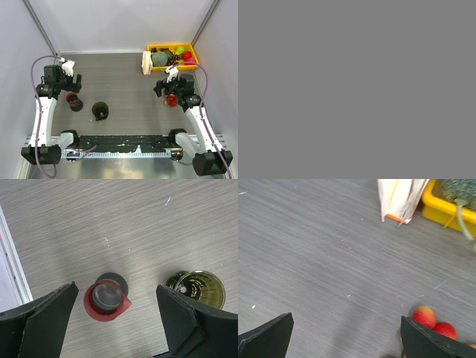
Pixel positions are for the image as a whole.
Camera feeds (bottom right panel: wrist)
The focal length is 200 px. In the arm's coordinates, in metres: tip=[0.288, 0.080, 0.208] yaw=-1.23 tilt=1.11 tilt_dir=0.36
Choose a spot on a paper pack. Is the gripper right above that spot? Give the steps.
Paper pack: at (398, 197)
Spot straight below the gripper: (350, 334)
Offset right in the picture: about 0.082 m
Offset up in the picture: about 0.230 m
Picture right, in the arm's axes = (cos(yaw), sin(yaw)) = (cos(-1.23), sin(-1.23)) = (0.334, -0.942)
Picture up, in the arm's axes = (-sin(yaw), cos(yaw)) = (0.942, 0.334)
Move = offset right * picture right + offset up * picture up = 0.082 * (0.334, -0.942) + 0.230 * (0.942, 0.334) = (0.244, 0.000) m
Target = tip + move = (0.288, 0.080) + (0.244, 0.000) = (0.532, 0.080) m
Length of the move = sqrt(0.244^2 + 0.000^2) = 0.244 m
Lined up (within 0.02 m)? 0.244 >= 0.02, so no
